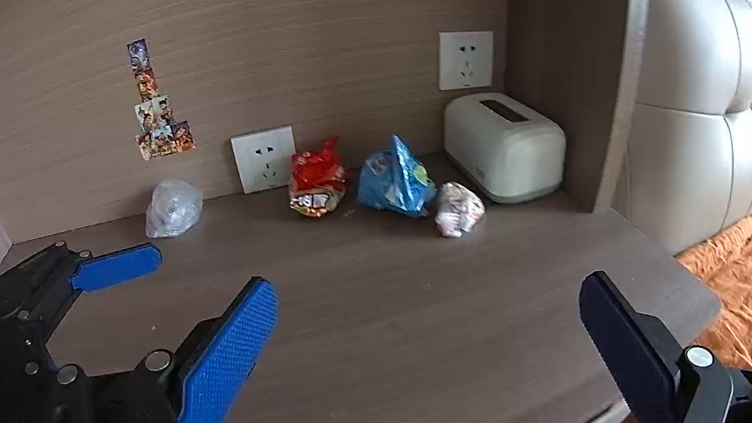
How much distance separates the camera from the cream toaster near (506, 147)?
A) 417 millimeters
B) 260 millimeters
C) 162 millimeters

A) 417 millimeters

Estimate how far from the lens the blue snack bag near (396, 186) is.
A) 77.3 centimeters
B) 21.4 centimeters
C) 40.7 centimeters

C) 40.7 centimeters

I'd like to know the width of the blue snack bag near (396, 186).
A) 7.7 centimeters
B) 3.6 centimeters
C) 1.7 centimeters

A) 7.7 centimeters

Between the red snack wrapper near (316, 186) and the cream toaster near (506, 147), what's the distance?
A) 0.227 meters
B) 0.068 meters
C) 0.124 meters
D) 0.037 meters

A) 0.227 meters

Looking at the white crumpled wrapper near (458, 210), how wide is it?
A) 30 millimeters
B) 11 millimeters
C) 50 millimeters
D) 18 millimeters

C) 50 millimeters

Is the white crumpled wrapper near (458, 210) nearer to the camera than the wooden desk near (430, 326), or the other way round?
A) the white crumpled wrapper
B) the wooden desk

B) the wooden desk

